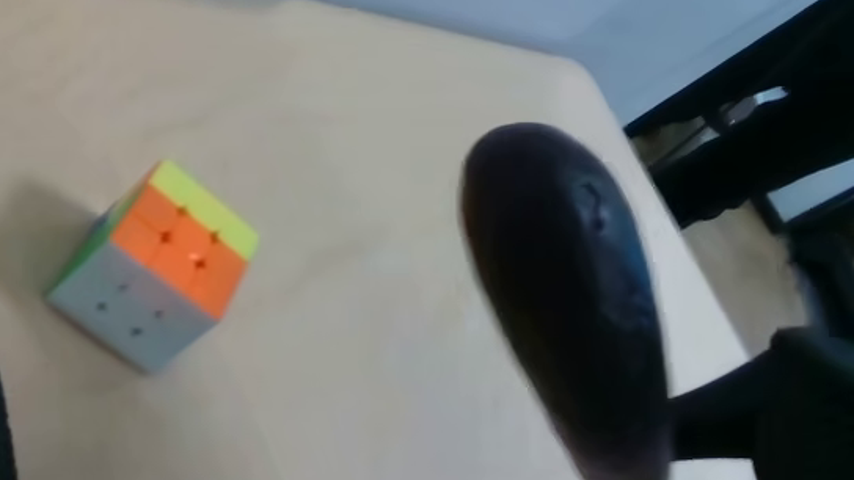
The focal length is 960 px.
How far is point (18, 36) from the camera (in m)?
0.463
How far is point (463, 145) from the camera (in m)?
0.687
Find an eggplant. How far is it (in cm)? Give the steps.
Location: (548, 218)
Endpoints: (511, 344), (650, 282)
Span in the image = √((650 - 511)² + (344 - 282)²) = 152 px
Real span ≈ 3.8 cm
Depth = focal length × real span / span in the image = 960 × 3.8 / 152 = 24.0 cm
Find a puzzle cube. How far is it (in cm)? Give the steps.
Location: (151, 281)
Endpoints: (106, 342), (212, 196)
Span in the image = √((212 - 106)² + (342 - 196)²) = 180 px
Real span ≈ 7.5 cm
Depth = focal length × real span / span in the image = 960 × 7.5 / 180 = 40.0 cm
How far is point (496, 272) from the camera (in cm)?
23.6
